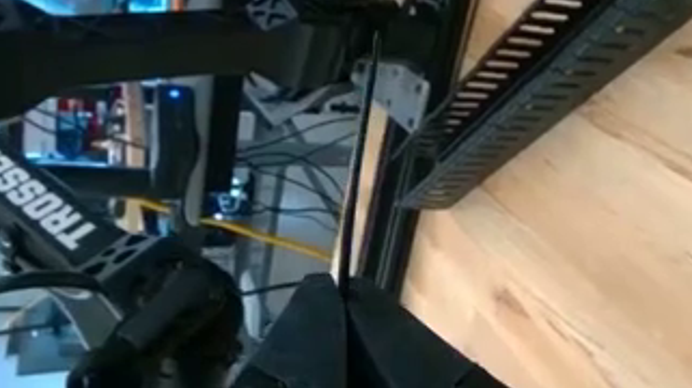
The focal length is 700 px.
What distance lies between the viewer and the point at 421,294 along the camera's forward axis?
65.6 cm

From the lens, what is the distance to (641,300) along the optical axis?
407 millimetres

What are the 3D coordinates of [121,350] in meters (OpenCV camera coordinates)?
(-0.100, 0.069, 0.304)

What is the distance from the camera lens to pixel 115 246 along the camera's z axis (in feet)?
1.153

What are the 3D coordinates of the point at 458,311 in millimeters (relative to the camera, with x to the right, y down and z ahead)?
(92, 98, 596)

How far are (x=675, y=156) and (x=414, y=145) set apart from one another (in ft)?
0.824

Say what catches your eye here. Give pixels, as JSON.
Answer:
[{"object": "strip", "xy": [352, 210]}]

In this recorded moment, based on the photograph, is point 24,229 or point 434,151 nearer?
point 24,229

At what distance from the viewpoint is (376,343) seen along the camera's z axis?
0.082 m

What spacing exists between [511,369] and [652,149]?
200 mm

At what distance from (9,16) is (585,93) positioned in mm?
363

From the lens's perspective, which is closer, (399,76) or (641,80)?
(641,80)

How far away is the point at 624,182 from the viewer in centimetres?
42.1

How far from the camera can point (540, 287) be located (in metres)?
0.493

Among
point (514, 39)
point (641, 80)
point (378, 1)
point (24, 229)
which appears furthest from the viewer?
point (378, 1)

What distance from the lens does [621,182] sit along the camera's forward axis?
42.3 cm

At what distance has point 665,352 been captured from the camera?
390 millimetres

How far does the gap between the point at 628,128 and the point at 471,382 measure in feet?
1.258
